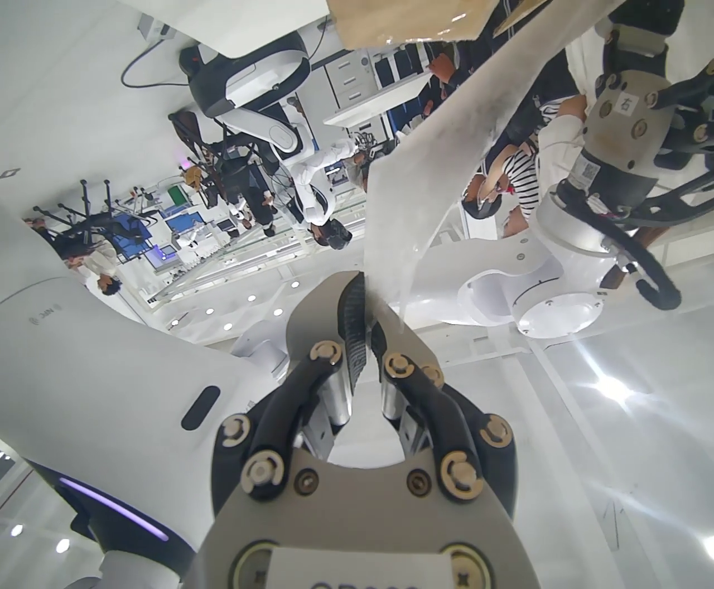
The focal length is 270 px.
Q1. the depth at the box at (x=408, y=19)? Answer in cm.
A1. It's roughly 18.0cm from the lens.

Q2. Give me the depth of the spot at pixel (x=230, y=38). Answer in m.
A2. Its depth is about 0.421m.

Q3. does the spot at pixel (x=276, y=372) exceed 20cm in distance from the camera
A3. Yep

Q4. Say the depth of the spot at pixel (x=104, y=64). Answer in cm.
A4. Somewhere near 117.5cm.

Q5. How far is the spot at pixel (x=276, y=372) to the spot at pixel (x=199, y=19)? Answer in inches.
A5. That's roughly 22.4in.

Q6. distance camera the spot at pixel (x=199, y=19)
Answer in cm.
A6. 34.0cm.

